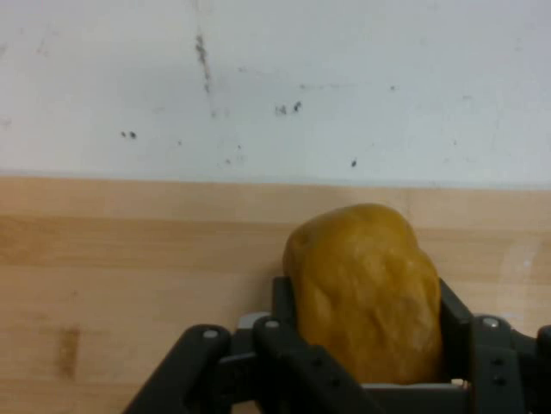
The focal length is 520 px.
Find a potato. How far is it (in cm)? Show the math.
Pixel: (366, 289)
Edges: (295, 298), (439, 290)
Span in the image = sqrt((439 - 295)**2 + (298 - 290)**2) = 144 px
True span ~ 4.3 cm
Depth = focal length * true span / span in the image = 520 * 4.3 / 144 = 15.5 cm
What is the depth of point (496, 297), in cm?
22.9
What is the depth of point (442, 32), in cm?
29.6
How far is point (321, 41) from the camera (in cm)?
29.6
